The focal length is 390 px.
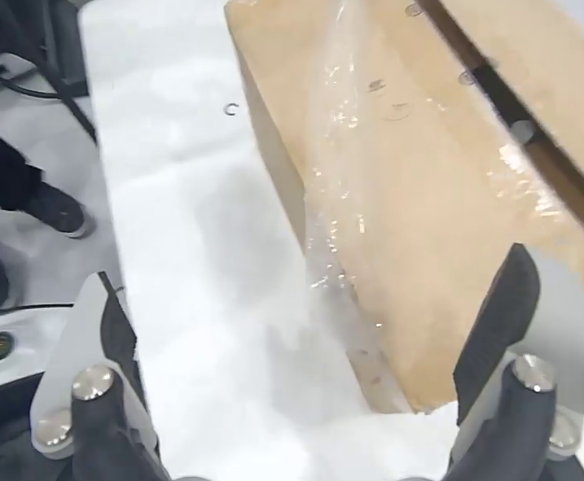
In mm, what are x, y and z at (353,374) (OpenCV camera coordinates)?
(51, 117, 336)

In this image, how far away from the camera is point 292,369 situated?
343 mm

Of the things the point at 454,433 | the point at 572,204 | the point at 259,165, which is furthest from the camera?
the point at 259,165

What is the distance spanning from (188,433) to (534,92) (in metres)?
0.355

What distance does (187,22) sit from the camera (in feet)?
1.742

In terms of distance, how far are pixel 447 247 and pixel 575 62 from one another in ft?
0.582

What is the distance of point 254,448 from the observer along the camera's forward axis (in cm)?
32.2

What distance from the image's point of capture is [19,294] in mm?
1078

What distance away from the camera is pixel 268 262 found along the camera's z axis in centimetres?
38.3

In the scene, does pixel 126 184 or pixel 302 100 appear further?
pixel 126 184

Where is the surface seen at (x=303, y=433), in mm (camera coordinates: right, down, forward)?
(8, 159, 323)

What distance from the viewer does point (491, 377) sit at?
75 mm

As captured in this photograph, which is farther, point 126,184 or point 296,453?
point 126,184

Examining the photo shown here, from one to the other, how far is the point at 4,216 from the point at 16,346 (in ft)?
2.334

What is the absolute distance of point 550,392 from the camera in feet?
0.218

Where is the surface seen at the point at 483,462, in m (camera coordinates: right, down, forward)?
(0.031, 0.037, 0.062)

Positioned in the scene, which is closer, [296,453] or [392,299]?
[392,299]

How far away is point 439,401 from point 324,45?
0.736ft

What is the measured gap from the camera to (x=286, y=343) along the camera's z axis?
351mm

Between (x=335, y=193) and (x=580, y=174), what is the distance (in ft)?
0.439

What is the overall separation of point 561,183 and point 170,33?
513mm

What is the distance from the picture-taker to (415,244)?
201mm

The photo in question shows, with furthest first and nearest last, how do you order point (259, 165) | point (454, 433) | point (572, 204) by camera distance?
point (259, 165) > point (454, 433) > point (572, 204)
